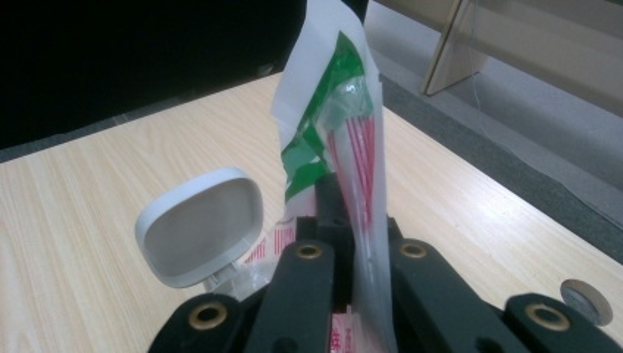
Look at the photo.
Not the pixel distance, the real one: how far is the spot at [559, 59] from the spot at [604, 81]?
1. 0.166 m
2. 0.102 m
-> 1.
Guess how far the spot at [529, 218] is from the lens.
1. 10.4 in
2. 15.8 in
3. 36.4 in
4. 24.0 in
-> 2.
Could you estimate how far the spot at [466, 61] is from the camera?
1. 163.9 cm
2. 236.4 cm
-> 1.
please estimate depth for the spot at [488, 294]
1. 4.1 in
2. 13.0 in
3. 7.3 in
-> 2.
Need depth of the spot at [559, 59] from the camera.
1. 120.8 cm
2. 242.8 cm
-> 1.
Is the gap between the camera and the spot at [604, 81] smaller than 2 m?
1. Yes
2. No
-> 1.
